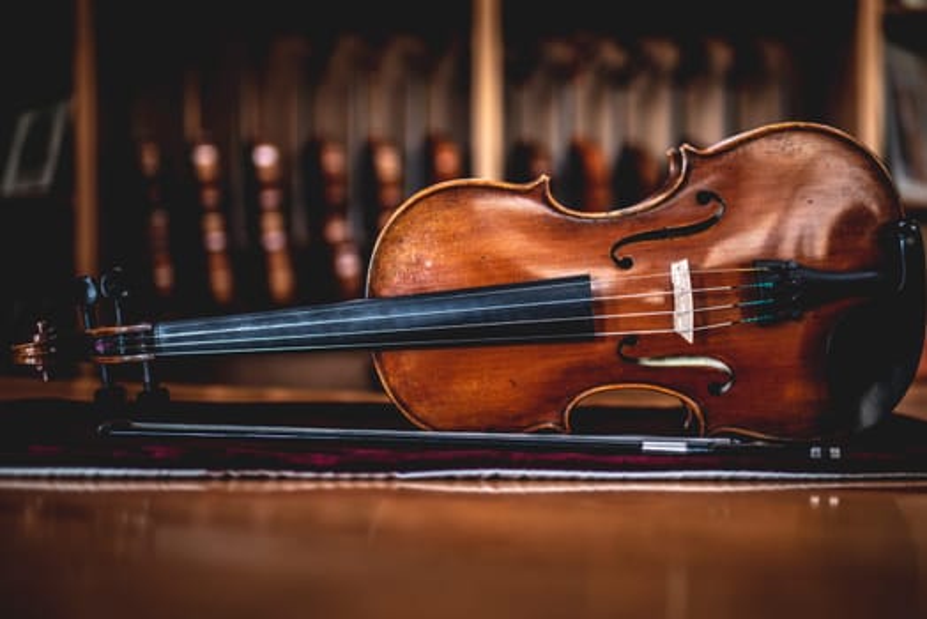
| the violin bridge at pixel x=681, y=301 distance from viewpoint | 18.6 in |
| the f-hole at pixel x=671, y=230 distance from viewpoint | 19.0 in |
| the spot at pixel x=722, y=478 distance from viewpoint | 16.4 in |
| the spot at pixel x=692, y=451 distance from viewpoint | 17.4 in |
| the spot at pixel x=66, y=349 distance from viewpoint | 19.2 in |
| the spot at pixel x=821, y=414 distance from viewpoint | 18.3 in |
